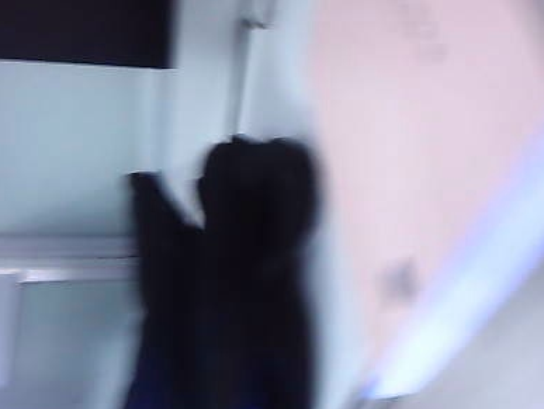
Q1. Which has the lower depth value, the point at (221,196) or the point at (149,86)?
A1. Pretty sure it's the point at (221,196).

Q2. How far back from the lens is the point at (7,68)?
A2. I'd say 73.2 cm.

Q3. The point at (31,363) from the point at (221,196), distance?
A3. It's about 50.0 cm.

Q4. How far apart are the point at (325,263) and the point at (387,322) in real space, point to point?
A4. Close to 12.3 cm.

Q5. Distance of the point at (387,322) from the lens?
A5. The camera is 29.3 cm from the point at (387,322).

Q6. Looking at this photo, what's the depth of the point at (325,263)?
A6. Depth: 41.4 cm.

